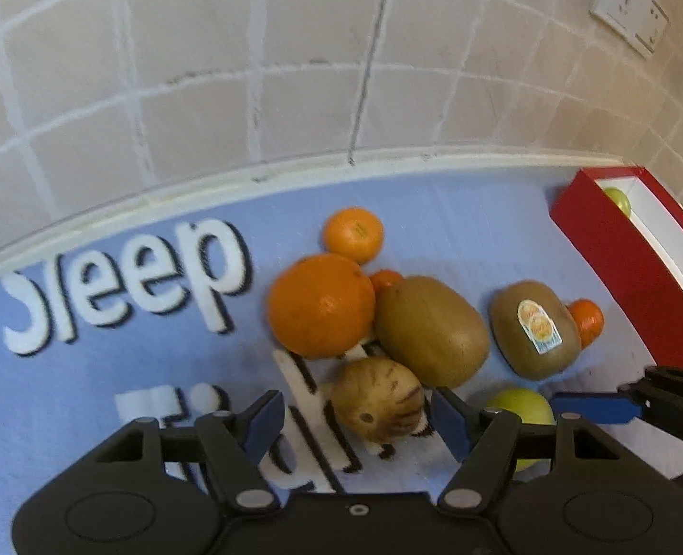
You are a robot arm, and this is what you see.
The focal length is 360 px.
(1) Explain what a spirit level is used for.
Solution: A spirit level is used to check whether a surface is perfectly horizontal or vertical.
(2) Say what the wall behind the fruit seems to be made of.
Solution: The wall seems to be made of beige ceramic or stone tiles.
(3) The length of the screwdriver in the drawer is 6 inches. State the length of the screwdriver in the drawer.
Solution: The screwdriver in the drawer is 6 inches long.
(4) Where along the depth axis is the red box @ (633, 267), counting from the camera?
Solution: about 242 mm
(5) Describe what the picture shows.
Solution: A black gripper reaches toward an assortment of fruit on a blue surface with white lettering, with a tiled wall behind and a red and white box at the right.
